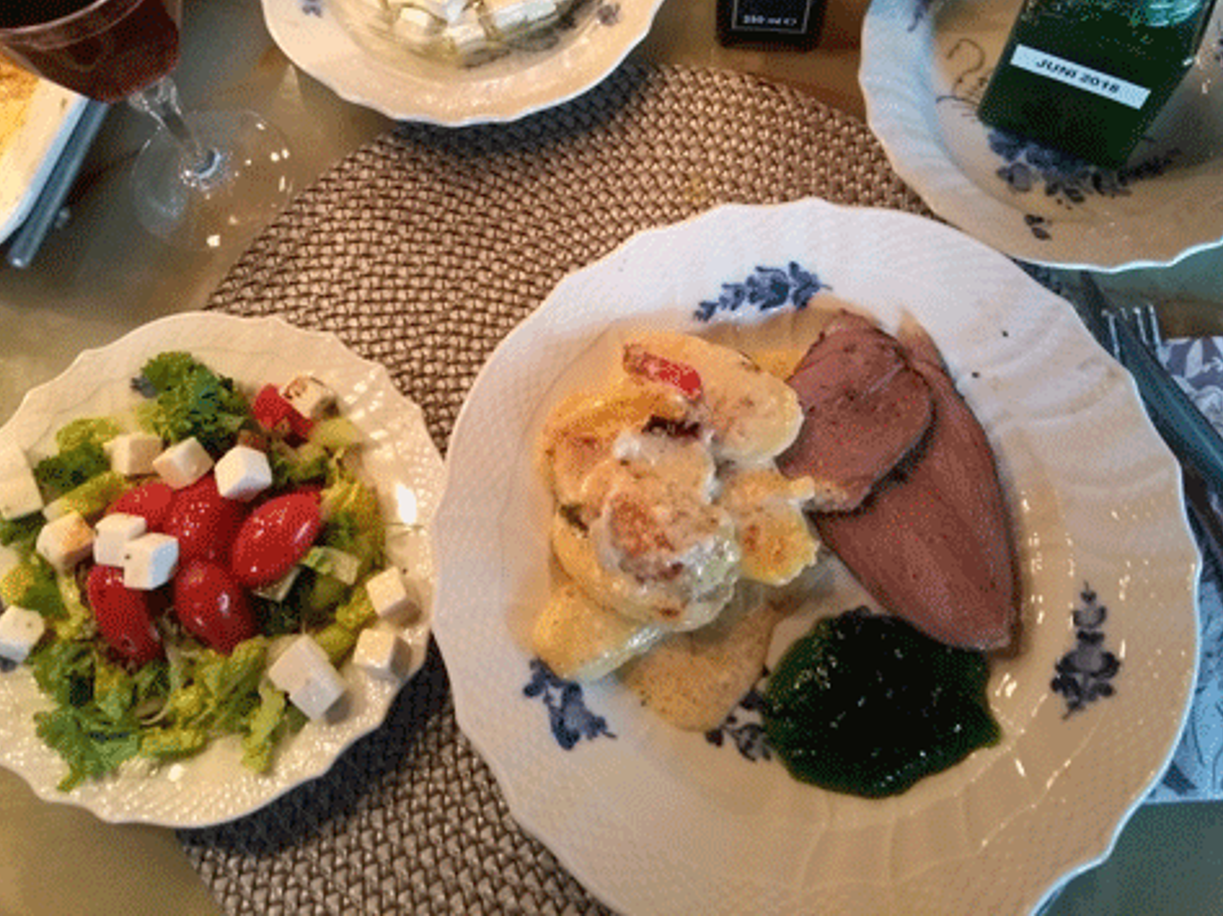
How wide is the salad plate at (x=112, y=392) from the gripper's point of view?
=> About 7 inches.
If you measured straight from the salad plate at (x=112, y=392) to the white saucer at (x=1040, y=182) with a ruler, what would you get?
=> About 13 inches.
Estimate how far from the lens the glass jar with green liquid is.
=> About 19 inches.
